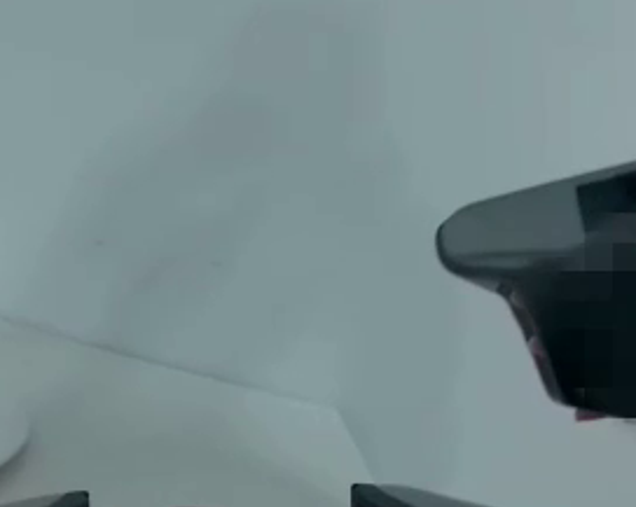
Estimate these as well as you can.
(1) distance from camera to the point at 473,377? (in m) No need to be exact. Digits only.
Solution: 0.55
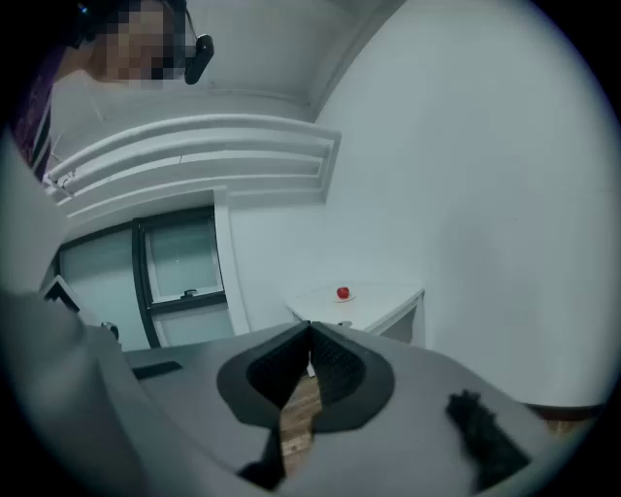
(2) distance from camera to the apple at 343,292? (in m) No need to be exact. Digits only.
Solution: 0.89
